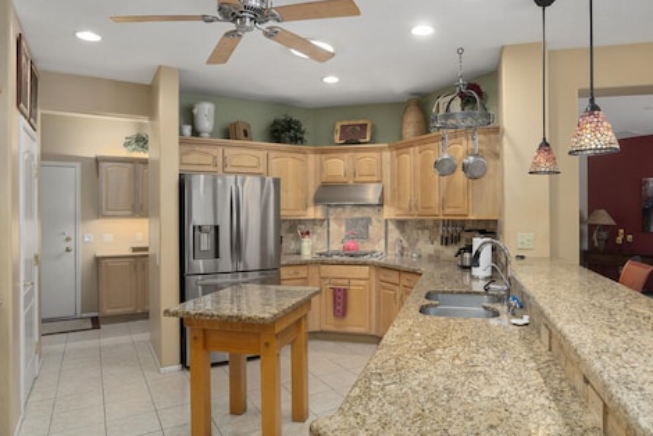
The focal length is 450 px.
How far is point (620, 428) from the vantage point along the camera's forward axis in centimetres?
93

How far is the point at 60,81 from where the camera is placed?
4134 millimetres

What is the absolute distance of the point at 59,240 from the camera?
19.3 ft

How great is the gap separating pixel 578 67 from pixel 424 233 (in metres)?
2.16

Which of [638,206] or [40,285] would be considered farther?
[638,206]

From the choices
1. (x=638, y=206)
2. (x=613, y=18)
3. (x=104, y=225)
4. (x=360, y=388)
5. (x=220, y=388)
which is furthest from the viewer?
(x=638, y=206)

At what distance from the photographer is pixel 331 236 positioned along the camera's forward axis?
5352 millimetres

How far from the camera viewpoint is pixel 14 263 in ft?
9.51

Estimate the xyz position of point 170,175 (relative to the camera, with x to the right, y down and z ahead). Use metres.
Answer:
(-1.38, -0.38, 4.08)

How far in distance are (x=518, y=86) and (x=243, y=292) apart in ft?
8.30

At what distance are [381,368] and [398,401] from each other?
0.27 metres

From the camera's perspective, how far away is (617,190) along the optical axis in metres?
7.56

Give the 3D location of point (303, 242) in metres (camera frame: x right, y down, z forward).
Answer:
(-0.25, 0.28, 5.13)

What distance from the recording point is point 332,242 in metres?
5.35

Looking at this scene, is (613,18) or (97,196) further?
(97,196)

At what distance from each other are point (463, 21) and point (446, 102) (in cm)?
89

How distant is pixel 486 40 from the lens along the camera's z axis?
3.26 meters

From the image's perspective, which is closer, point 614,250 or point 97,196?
point 97,196

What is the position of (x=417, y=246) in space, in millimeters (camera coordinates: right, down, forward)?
(1006, 313, 4872)

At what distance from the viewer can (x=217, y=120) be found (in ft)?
16.1

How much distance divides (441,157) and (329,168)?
1.53 meters

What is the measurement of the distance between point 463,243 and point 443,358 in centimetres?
310

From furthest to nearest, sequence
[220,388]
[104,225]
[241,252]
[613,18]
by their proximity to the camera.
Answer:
[104,225], [241,252], [220,388], [613,18]
